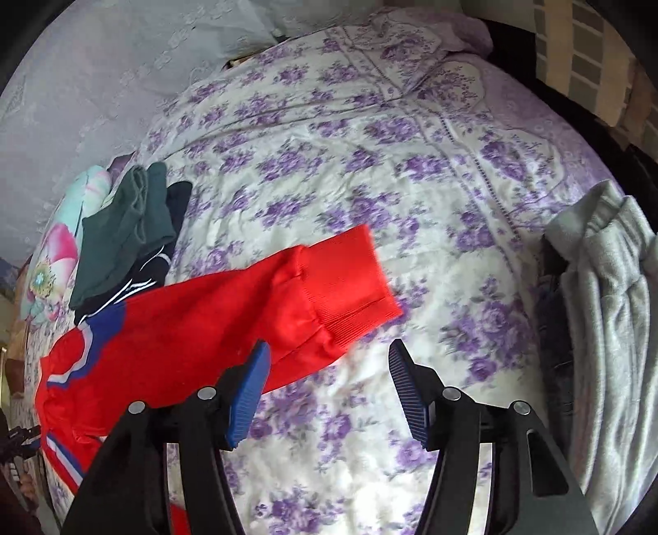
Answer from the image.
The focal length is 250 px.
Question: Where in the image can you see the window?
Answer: I don't see any window in this image.

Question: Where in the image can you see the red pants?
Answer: (206, 325)

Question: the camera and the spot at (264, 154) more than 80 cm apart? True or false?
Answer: False.

